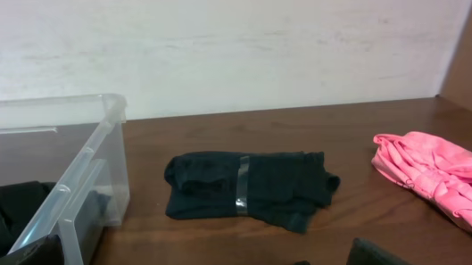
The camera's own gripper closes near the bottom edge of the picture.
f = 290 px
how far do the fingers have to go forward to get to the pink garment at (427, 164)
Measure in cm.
24.8 centimetres from the fingertips.

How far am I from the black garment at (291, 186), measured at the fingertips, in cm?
Around 27.3 centimetres, I'd say.

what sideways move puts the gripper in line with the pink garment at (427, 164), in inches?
That's 10.8 inches to the right.

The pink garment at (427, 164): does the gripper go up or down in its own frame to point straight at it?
For pointing at the pink garment at (427, 164), the required vertical shift in the gripper's frame is down.

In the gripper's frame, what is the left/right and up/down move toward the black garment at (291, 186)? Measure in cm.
It's 10.3 centimetres to the right and 10.8 centimetres down in the gripper's frame.

